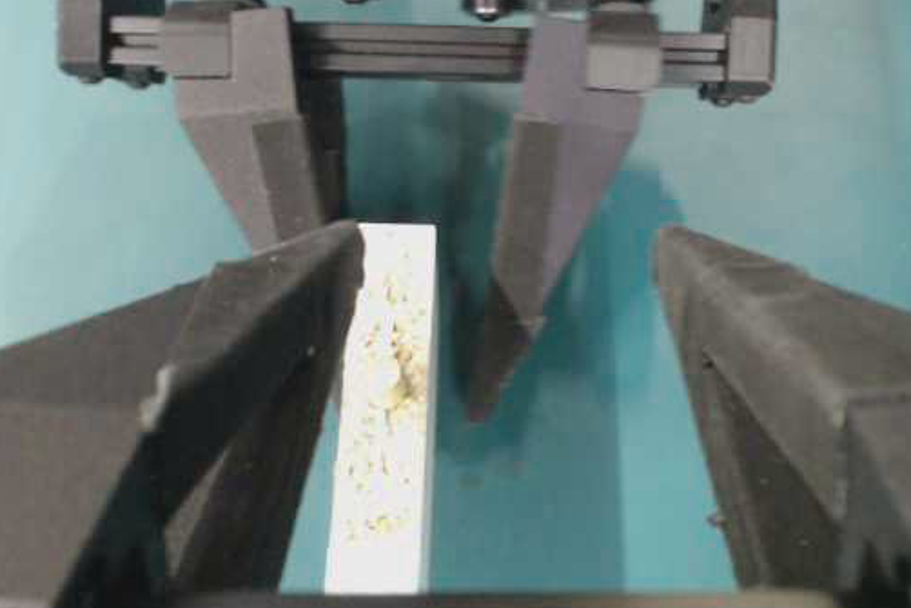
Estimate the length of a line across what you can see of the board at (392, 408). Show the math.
Real size ≈ 1.7 cm
Edges: (339, 407), (430, 410)
Apparent size = √((430 − 339)² + (410 − 407)²) = 91 px
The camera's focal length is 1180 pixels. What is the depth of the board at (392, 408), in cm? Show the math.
Depth = focal length × real size / apparent size = 1180 × 1.7 / 91 = 22.0 cm
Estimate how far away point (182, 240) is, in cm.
29.6
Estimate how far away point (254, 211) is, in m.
0.240
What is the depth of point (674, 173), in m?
0.311
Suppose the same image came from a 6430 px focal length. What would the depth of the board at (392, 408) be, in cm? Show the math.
Depth = focal length × real size / apparent size = 6430 × 1.7 / 91 = 120.1 cm
